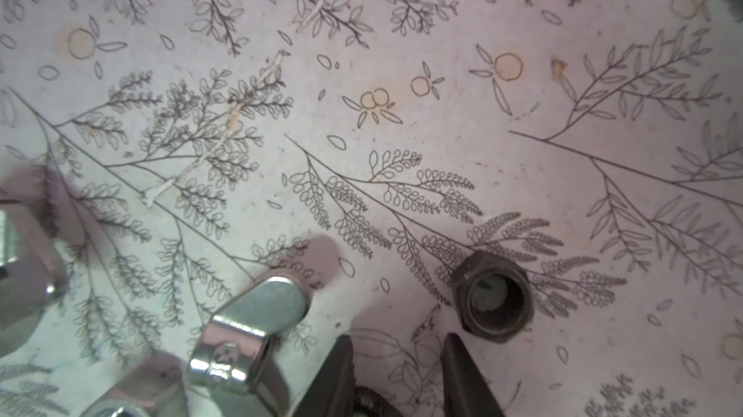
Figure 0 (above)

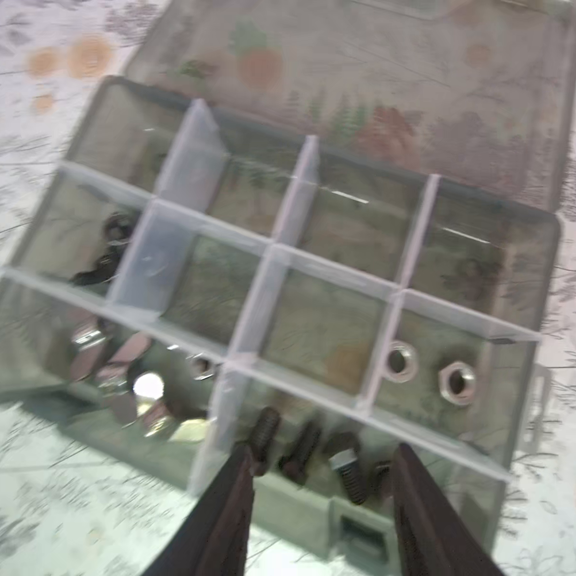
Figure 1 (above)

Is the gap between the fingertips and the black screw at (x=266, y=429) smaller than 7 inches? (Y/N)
Y
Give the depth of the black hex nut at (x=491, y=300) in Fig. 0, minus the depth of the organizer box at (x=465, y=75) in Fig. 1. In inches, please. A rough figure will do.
-6 inches
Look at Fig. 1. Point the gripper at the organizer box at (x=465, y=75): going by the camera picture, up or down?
up
